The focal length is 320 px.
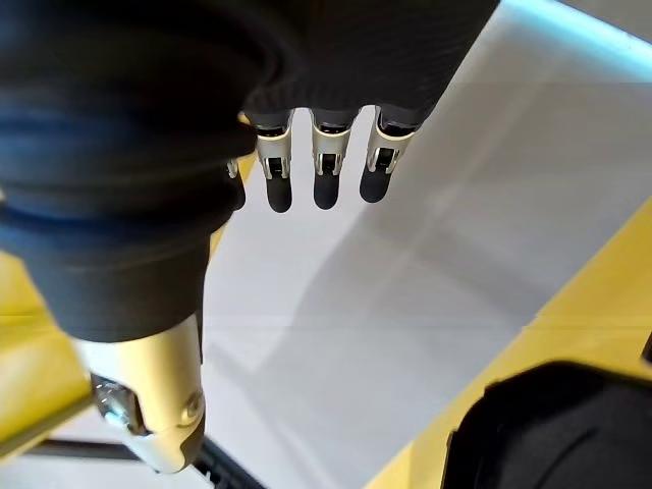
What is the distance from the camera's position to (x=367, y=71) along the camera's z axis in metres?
0.070

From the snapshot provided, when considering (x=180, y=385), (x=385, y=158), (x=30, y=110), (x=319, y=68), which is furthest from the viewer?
(x=385, y=158)

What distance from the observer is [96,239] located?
0.059 metres

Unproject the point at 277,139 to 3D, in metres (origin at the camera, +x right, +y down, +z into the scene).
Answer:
(-0.016, -0.058, 0.153)

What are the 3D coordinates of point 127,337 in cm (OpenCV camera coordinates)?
(-4.4, 1.9, 7.7)

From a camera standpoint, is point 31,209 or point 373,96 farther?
point 373,96

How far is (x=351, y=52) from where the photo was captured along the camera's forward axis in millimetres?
64

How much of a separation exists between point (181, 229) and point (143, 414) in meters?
0.062

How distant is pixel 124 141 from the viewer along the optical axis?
4.9 cm

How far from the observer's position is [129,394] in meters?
0.087

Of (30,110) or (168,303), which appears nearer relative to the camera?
(30,110)

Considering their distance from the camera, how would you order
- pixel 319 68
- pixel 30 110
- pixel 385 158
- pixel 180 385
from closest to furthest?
pixel 30 110 < pixel 319 68 < pixel 180 385 < pixel 385 158

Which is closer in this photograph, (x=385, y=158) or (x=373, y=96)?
(x=373, y=96)

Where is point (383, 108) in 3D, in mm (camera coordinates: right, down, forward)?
(25, -52, 111)

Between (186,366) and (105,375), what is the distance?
0.020 metres

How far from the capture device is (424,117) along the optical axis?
4.27 inches

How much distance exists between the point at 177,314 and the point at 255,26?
0.063m

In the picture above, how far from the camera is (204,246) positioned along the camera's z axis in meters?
0.074

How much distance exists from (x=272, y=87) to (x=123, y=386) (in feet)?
0.275

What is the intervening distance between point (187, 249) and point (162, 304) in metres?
0.016

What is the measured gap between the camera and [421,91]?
0.079 m

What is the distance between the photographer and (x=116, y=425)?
9.2 cm

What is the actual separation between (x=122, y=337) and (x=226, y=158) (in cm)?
5.0
